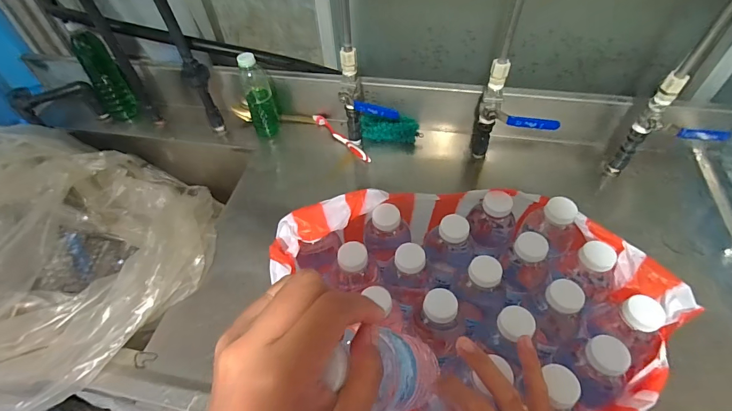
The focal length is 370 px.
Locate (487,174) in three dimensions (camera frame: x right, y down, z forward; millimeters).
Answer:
(248, -64, 767)

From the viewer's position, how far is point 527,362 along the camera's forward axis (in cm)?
28.4

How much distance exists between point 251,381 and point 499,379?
0.186m

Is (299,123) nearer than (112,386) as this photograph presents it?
No

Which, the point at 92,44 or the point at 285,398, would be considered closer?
the point at 285,398

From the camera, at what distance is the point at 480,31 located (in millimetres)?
721

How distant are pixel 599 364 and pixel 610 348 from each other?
17 mm

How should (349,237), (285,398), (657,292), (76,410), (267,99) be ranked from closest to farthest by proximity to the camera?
(285,398) → (657,292) → (349,237) → (267,99) → (76,410)

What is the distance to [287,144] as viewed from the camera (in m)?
0.822

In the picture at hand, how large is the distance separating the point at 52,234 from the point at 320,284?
691mm

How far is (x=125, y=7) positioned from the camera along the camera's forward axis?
2.474 ft

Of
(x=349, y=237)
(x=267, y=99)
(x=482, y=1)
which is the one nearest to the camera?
(x=349, y=237)

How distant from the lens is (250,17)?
2.721 feet

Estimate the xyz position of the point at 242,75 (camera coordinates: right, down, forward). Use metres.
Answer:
(-0.238, -0.252, 0.725)

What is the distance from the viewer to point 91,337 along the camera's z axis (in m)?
0.512

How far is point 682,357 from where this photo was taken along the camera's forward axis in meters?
0.495

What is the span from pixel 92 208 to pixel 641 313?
94.6 cm

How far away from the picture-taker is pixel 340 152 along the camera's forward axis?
0.790m

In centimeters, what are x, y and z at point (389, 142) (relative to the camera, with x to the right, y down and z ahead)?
(4.7, -12.9, 76.4)

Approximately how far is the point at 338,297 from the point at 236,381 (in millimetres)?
56

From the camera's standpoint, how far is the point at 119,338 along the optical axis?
52.8 cm

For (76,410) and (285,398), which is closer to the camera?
(285,398)

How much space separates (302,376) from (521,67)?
2.521 feet
